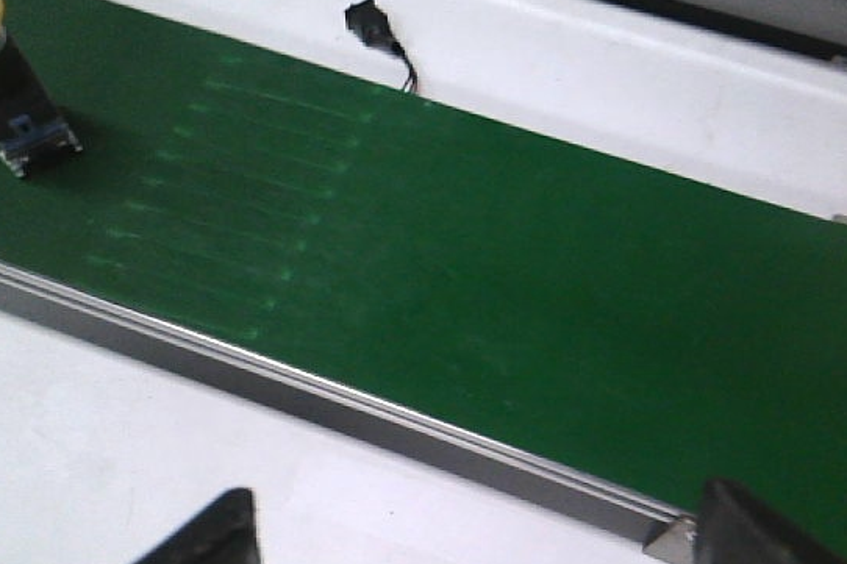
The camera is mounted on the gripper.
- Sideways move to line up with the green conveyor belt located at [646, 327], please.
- Right: 6.5 cm.
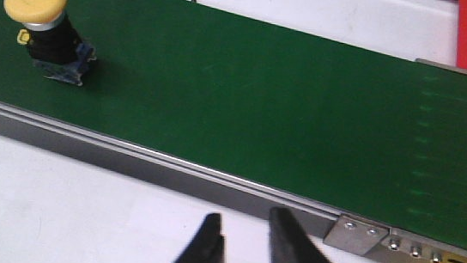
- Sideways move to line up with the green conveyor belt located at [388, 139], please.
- Right: 10.2 cm.
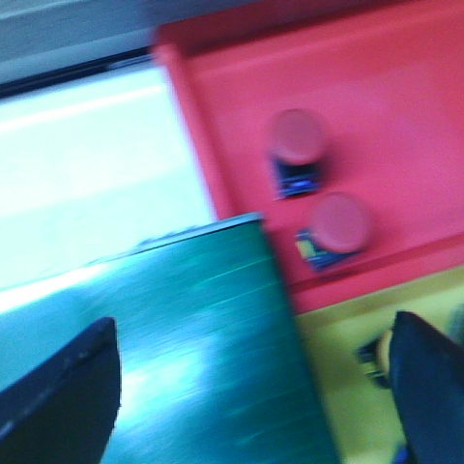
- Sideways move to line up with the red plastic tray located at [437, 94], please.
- Right: 14.6 cm.
